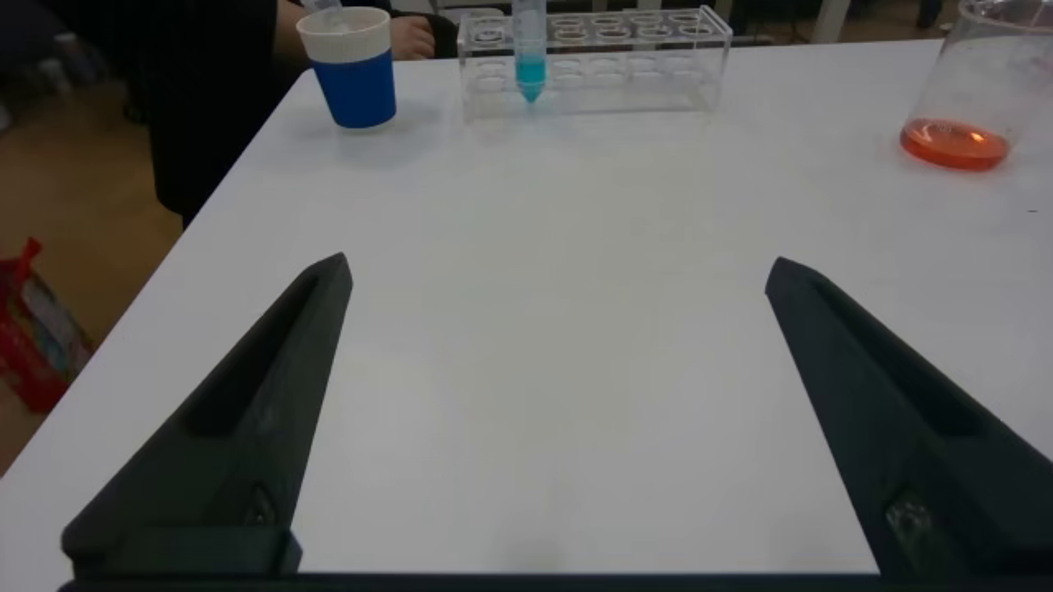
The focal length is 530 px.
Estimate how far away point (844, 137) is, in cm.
45.9
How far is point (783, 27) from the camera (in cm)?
278.8
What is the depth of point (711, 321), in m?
0.30
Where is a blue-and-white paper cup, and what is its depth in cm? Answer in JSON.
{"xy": [349, 51], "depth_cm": 42.8}
